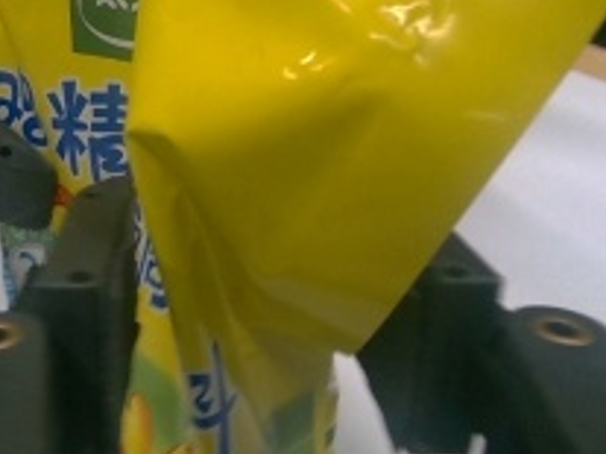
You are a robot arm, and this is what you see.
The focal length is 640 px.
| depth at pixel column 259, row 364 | 3.6 in |
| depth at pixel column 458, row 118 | 2.6 in |
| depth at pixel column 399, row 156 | 2.7 in |
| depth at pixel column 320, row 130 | 2.6 in |
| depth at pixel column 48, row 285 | 2.9 in |
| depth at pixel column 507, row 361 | 2.9 in |
